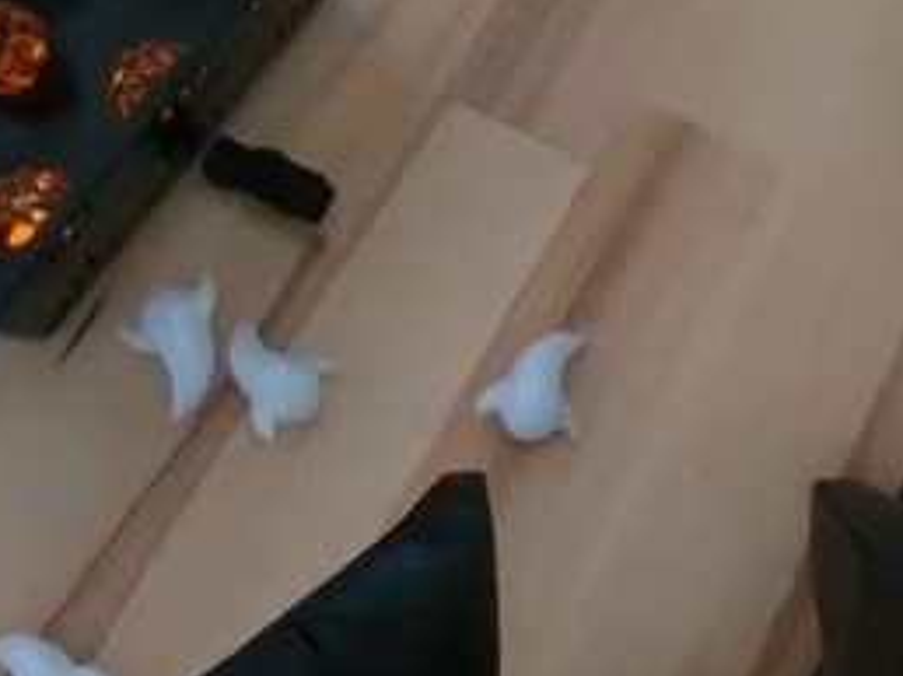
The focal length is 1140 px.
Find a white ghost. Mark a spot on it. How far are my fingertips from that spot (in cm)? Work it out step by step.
Where the fingertips would meet: pixel (683, 541), depth ≈ 11.0 cm
White ghost: pixel (519, 401), depth ≈ 27.3 cm
Ahead = object depth - fingertip depth = 27.3 - 11.0 = 16.3 cm
Right of the fingertips ≈ -2.4 cm
Down from the fingertips ≈ -0.5 cm
Total distance = sqrt(ahead^2 + right^2 + down^2) = sqrt(16.3^2 + (-2.4)^2 + (-0.5)^2) = 16.5 cm
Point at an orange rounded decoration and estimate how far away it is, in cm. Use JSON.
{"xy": [5, 36], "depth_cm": 29.1}
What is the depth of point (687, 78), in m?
0.31
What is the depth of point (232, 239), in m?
0.29
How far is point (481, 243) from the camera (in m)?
0.29
